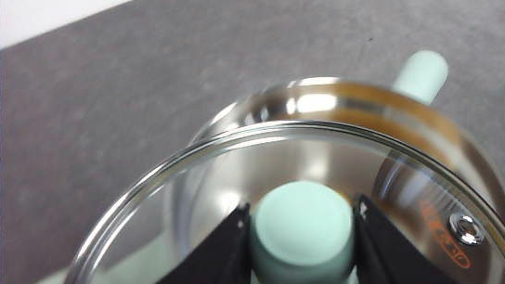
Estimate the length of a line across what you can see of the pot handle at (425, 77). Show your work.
True size ≈ 3.0 cm
Edge pixels: (404, 65), (441, 86)
Size in pixels = √((441 − 404)² + (86 − 65)²) = 43 px
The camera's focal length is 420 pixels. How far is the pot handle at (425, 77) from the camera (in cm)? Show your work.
Depth = focal length × true size / size in pixels = 420 × 3.0 / 43 = 29.3 cm
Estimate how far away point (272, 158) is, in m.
0.177
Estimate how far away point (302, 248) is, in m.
0.102
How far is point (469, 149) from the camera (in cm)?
22.5
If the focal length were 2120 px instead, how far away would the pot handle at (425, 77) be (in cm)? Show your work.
Depth = focal length × true size / size in pixels = 2120 × 3.0 / 43 = 147.9 cm
